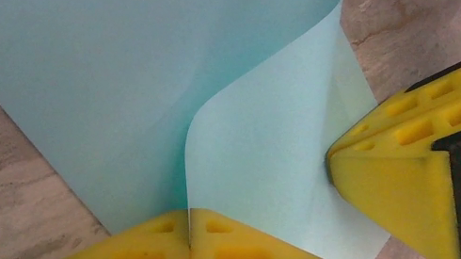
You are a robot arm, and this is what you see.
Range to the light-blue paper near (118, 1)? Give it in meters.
0.091 metres, roughly.
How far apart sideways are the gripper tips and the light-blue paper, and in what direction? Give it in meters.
Estimate: 0.017 metres left.
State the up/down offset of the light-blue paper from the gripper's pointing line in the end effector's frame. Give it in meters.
Move 0.053 metres up.
